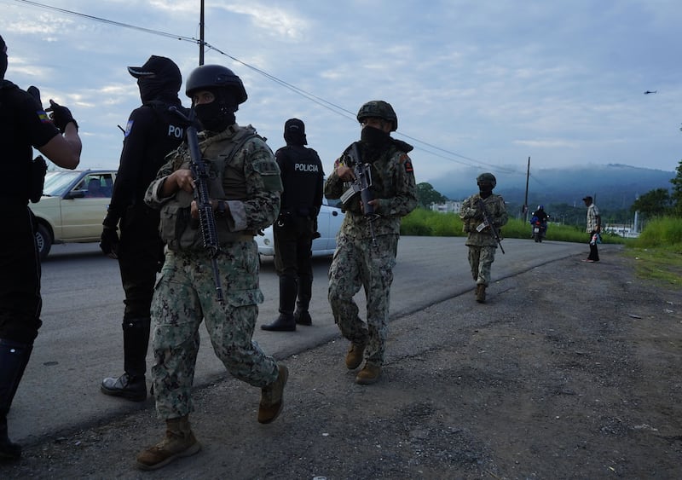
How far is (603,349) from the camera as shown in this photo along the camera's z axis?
5.37 metres

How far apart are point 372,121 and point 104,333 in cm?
320

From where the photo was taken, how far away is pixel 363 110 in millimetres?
4309

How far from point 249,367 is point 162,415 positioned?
49cm

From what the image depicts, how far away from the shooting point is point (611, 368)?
473 cm

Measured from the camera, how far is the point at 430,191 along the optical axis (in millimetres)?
64500

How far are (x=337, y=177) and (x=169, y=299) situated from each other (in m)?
2.08

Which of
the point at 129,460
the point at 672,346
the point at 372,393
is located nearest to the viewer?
the point at 129,460

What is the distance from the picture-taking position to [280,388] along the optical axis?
10.6 ft

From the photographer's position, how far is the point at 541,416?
360 cm

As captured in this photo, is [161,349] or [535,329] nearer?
[161,349]

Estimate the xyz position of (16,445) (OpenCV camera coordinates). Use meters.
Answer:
(-1.61, 1.02, 2.74)

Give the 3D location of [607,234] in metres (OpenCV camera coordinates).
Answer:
(22.06, -0.42, 45.66)

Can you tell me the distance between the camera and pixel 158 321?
2.82 meters

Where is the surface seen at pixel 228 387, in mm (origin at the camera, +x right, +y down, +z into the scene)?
(-792, 1042, 3896)

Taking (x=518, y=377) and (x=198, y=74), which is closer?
(x=198, y=74)

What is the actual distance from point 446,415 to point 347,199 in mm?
1780

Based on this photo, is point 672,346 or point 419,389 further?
point 672,346

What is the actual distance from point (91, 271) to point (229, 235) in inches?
283

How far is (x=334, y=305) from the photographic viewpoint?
423cm

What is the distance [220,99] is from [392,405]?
7.36 feet

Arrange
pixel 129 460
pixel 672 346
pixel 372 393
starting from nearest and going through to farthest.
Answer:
1. pixel 129 460
2. pixel 372 393
3. pixel 672 346

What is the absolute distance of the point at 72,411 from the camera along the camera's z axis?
3.36m
